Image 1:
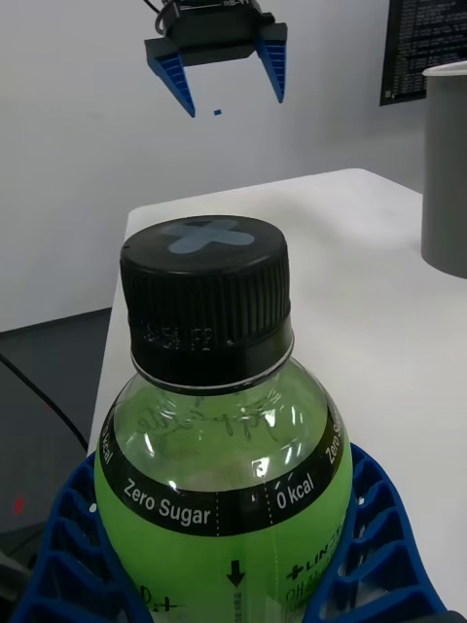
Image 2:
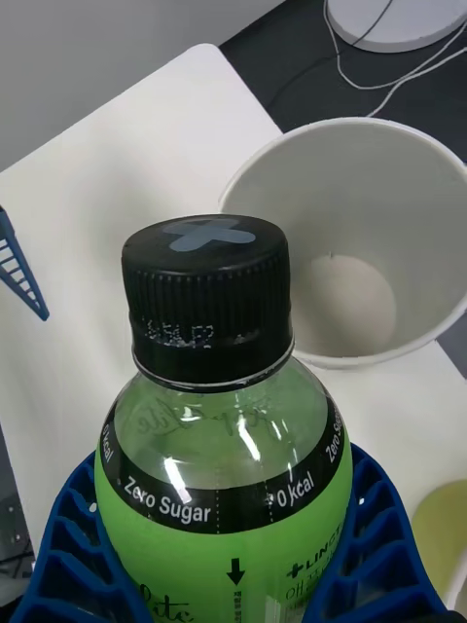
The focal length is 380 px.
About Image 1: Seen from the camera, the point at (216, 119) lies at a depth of 169.4 centimetres.
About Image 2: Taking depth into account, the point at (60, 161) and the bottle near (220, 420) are 76.7 centimetres apart.
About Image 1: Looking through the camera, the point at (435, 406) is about 32.2 centimetres away.
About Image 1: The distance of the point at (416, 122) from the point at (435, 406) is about 202.5 centimetres.
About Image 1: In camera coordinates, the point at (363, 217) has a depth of 70.1 centimetres.
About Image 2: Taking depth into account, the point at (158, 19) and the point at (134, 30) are 10.1 centimetres apart.
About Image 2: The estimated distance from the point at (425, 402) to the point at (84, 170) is 66.4 centimetres.
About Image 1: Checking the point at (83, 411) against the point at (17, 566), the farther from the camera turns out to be the point at (83, 411).
